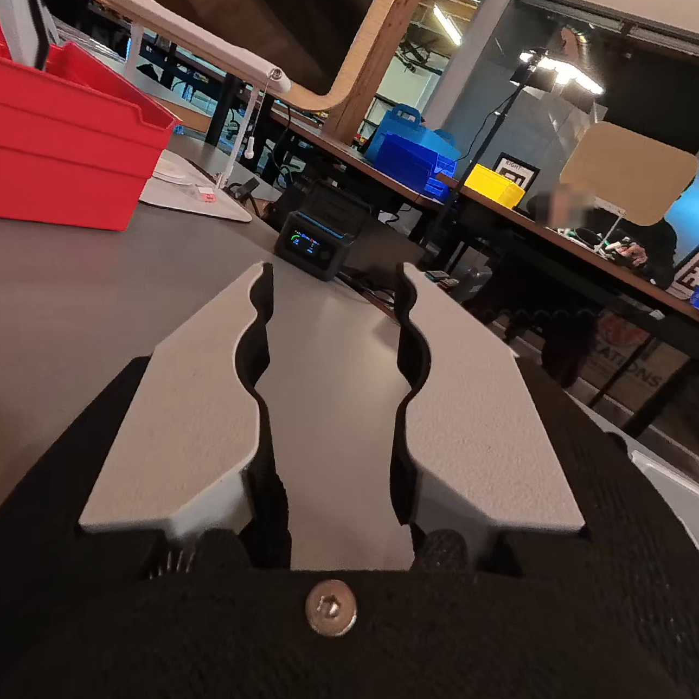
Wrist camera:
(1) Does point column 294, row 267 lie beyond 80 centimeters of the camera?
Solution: No.
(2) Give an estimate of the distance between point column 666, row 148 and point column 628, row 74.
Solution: roughly 25.0 centimeters
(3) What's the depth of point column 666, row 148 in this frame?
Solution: The depth is 129.8 centimeters.
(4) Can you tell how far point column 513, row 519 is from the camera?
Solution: 6.7 centimeters, roughly.
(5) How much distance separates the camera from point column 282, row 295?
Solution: The depth is 39.8 centimeters.
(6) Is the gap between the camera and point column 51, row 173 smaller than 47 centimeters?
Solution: Yes.
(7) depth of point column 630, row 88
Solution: Looks like 126.9 centimeters.
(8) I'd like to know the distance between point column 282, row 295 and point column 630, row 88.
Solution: 145.9 centimeters
